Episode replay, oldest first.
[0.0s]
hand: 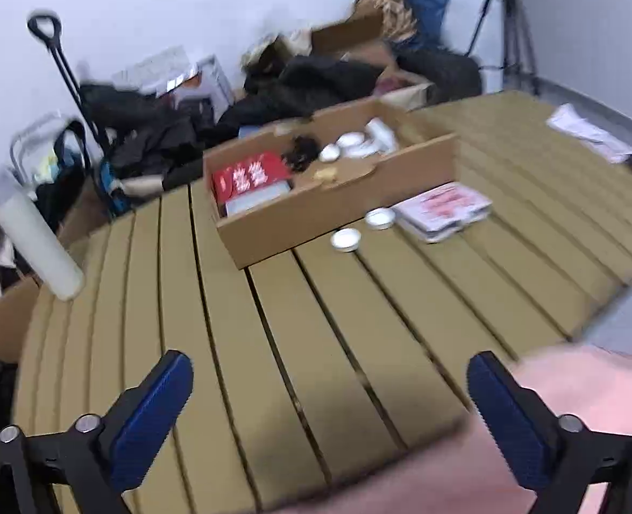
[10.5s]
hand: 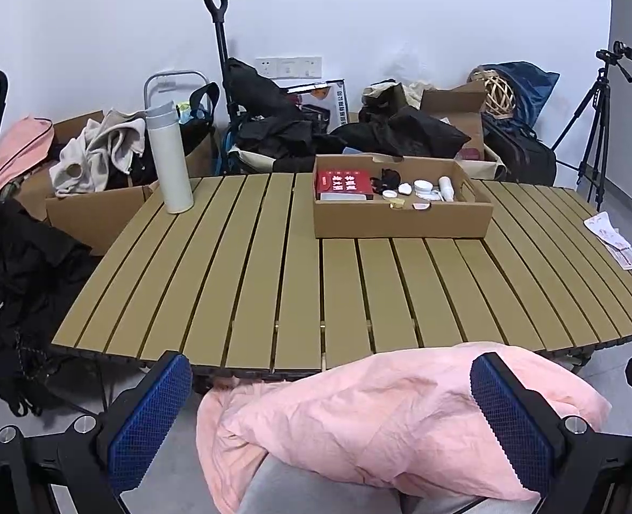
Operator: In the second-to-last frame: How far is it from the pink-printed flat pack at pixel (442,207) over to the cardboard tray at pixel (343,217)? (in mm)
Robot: 118mm.
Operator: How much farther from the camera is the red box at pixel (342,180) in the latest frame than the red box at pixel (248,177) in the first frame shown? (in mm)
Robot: 185mm.
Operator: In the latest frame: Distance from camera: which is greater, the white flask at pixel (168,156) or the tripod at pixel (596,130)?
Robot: The tripod.
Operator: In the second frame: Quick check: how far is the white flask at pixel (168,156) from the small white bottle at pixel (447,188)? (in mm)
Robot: 563mm.
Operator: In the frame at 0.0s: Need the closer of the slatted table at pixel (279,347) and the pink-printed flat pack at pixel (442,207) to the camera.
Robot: The slatted table.
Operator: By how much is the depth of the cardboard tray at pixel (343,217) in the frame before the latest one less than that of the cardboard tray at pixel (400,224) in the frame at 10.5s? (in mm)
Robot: 146mm.
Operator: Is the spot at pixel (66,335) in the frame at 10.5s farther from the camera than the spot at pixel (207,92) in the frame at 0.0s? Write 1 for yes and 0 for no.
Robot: 0
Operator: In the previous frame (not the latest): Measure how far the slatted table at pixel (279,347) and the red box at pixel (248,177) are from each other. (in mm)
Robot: 262mm.
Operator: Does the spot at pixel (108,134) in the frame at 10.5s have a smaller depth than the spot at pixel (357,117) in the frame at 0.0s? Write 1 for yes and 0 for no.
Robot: 0
